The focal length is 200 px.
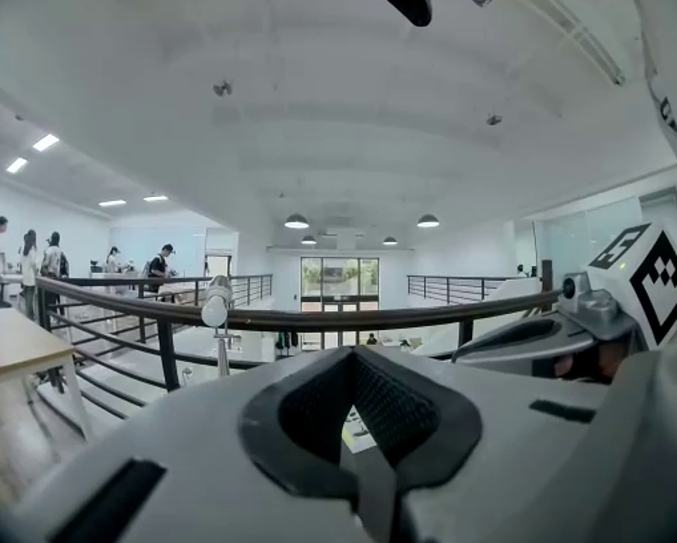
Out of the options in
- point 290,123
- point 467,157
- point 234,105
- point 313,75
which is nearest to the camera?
point 313,75

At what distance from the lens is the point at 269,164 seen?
3879 millimetres

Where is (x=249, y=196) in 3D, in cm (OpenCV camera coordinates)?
(-238.0, -194.6, 483.6)

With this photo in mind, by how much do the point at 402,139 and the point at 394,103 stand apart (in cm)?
85.5

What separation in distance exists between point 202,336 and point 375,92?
15.800 ft

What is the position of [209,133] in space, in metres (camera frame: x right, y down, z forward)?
(-2.249, -2.285, 2.625)

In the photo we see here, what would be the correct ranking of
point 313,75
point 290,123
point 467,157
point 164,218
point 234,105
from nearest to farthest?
1. point 313,75
2. point 234,105
3. point 290,123
4. point 467,157
5. point 164,218

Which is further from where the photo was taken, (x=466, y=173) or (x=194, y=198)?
(x=466, y=173)

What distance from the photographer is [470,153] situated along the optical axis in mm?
3226

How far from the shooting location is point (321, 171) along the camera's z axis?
13.821ft

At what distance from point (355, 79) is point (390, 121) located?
3.354 feet

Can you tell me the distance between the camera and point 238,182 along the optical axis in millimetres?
4112

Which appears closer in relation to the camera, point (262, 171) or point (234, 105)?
point (234, 105)

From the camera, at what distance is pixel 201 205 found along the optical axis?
303.6 cm

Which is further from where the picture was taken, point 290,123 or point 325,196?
point 325,196

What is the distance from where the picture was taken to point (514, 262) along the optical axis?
395.6 centimetres

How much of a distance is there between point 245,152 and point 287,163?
92.0 centimetres

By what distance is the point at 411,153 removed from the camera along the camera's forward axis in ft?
11.532

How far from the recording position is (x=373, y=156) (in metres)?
3.680

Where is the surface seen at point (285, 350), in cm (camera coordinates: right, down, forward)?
(-218.4, 328.4, 799.8)

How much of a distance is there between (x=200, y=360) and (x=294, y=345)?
7884 millimetres

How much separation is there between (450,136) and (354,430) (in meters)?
4.278

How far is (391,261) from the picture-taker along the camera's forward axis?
26.618 feet
